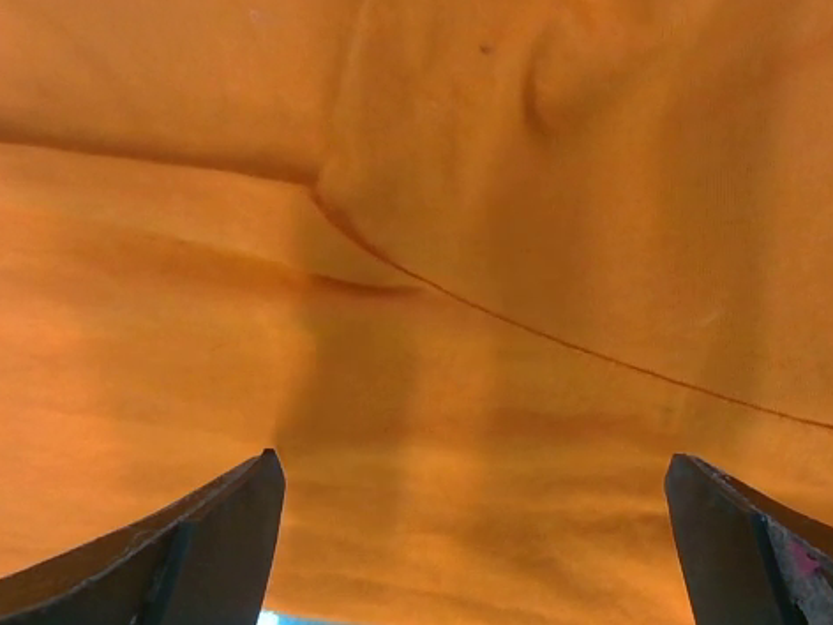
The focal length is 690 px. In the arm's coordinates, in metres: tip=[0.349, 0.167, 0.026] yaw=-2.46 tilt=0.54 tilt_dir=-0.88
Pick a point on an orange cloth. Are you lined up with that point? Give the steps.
Orange cloth: at (482, 232)
Going straight down, the gripper lands at: (473, 452)
Offset right in the image ≈ 0.003 m
Offset up in the image ≈ 0.049 m
Image right, in the arm's axes = (cos(yaw), sin(yaw)) = (cos(-2.46), sin(-2.46)) = (-0.777, -0.630)
Image up, in the arm's axes = (-sin(yaw), cos(yaw)) = (0.630, -0.777)
Move = offset right × image right + offset up × image up = 0.003 × (-0.777, -0.630) + 0.049 × (0.630, -0.777) = (0.029, -0.040) m
New position = tip + move = (0.349, 0.167) + (0.029, -0.040) = (0.378, 0.127) m
Length of the move = √(0.029² + (-0.040)²) = 0.049 m
Lined up (within 0.02 m)? 0.049 ≥ 0.02, so no
